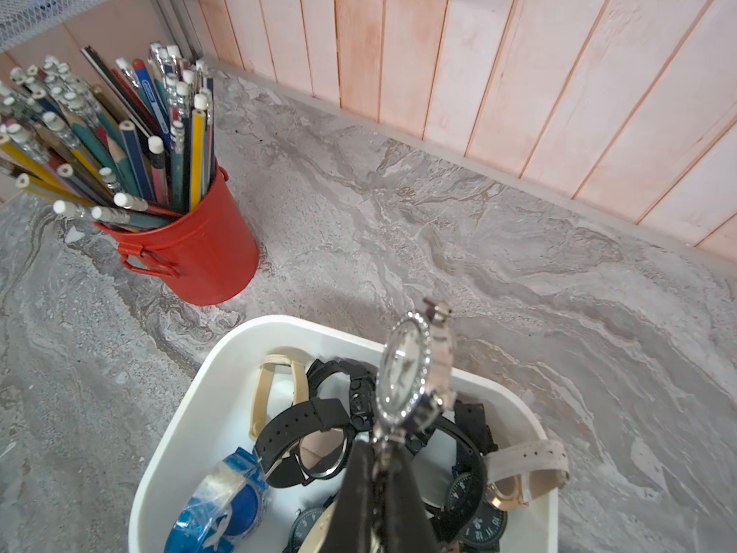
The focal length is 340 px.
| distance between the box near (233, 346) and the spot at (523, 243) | 0.307 m. |
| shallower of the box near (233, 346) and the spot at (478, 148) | The box near (233, 346). |
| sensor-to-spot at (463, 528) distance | 0.207 m. |
